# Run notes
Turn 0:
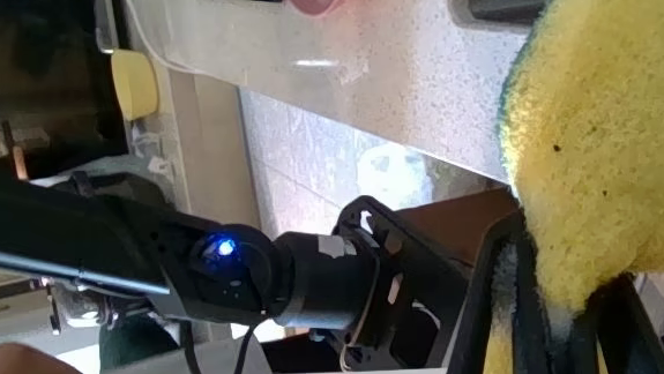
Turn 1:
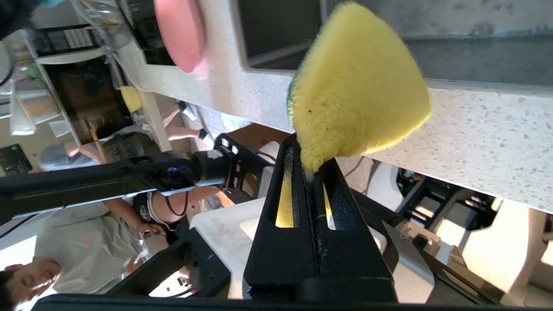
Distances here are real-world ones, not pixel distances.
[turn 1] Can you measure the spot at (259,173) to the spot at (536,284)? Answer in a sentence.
The distance is about 1145 millimetres.

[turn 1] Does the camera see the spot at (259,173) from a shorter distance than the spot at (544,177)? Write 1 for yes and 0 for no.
0

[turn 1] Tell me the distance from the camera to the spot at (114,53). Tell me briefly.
1105 millimetres.

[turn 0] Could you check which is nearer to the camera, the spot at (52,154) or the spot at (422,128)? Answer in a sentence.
The spot at (422,128) is nearer.

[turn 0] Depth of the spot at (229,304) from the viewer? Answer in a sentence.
I'd say 618 millimetres.

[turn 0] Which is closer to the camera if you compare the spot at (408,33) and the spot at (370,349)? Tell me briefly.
The spot at (408,33), I think.

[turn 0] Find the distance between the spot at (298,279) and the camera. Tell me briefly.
Approximately 650 millimetres.

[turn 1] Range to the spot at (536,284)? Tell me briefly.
1001 millimetres or so.

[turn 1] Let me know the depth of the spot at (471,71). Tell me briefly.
Close to 275 millimetres.

